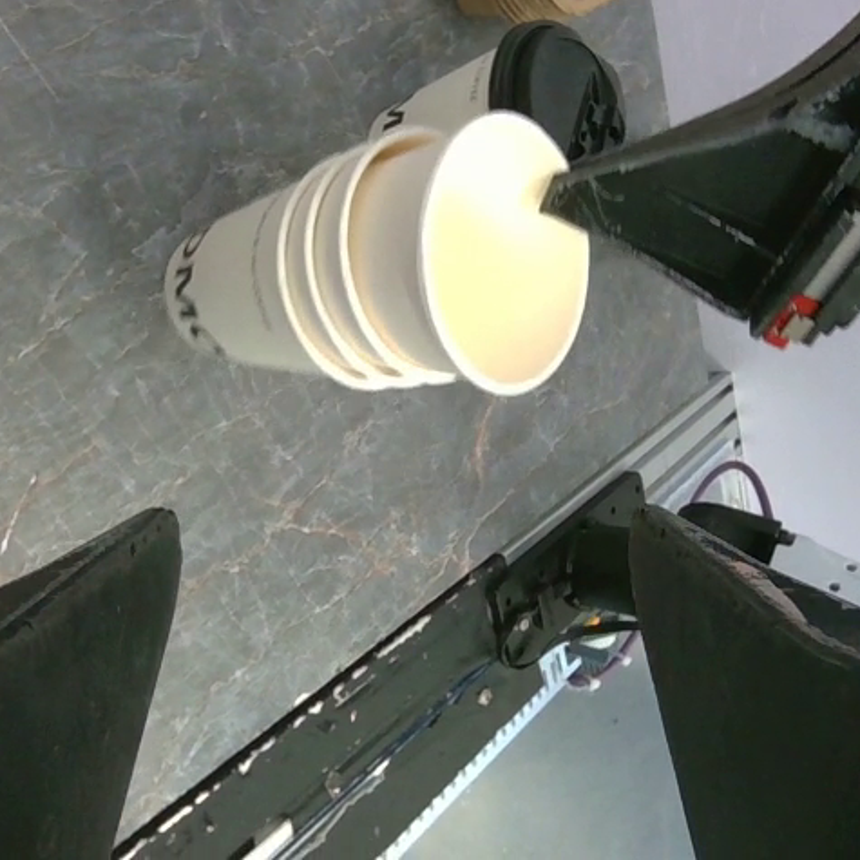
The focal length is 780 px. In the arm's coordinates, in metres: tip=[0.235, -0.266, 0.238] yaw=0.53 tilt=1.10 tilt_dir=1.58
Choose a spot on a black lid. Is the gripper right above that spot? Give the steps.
Black lid: pixel (554, 82)
Spot straight below the gripper: (9, 477)
Offset right in the picture ≈ 0.198 m
Offset up in the picture ≈ 0.180 m
Picture right, in the arm's axes = (cos(yaw), sin(yaw)) = (cos(0.53), sin(0.53)) = (0.863, 0.506)
Picture up, in the arm's axes = (-sin(yaw), cos(yaw)) = (-0.506, 0.863)
Move = offset right × picture right + offset up × picture up = 0.198 × (0.863, 0.506) + 0.180 × (-0.506, 0.863) = (0.080, 0.256) m
Goal = tip + move = (0.235, -0.266) + (0.080, 0.256) = (0.315, -0.010) m
Length of the move = √(0.080² + 0.256²) = 0.268 m
Lined up (within 0.02 m)? 0.268 ≥ 0.02, so no
